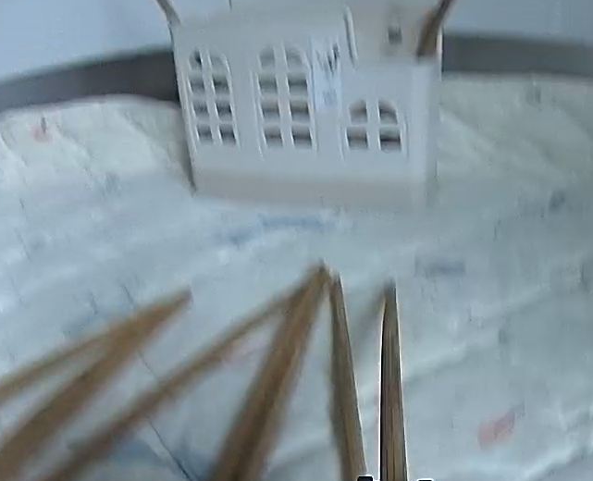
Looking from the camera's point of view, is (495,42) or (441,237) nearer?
(441,237)

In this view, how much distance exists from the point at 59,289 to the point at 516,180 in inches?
13.58

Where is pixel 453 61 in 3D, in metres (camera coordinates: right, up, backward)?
(0.126, 0.155, -0.453)

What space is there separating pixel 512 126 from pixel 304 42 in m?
0.179

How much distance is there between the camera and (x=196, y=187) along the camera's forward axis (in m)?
0.461

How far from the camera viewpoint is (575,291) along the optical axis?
28.5cm

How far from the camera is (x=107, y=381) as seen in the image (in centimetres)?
26.2

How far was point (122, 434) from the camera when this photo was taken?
227mm

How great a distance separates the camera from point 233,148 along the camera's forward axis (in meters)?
0.424

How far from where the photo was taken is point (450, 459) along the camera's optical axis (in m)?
0.194

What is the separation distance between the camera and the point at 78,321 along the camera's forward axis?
313 mm

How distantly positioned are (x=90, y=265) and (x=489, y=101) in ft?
1.048

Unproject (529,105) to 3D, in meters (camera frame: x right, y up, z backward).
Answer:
(0.176, 0.112, -0.413)

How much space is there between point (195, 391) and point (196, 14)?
387 millimetres

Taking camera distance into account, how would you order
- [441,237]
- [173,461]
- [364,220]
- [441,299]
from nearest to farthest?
[173,461] < [441,299] < [441,237] < [364,220]

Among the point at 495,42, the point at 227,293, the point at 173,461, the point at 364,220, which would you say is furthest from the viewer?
the point at 495,42

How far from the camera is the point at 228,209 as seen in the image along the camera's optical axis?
0.427 metres

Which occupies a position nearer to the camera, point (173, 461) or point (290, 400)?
point (173, 461)

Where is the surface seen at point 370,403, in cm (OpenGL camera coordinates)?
(3.0, -6.8, -22.9)

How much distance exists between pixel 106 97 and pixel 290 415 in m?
0.430

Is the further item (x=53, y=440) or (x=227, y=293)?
(x=227, y=293)

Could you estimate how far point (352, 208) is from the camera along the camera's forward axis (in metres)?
0.404

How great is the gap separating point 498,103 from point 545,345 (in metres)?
0.240
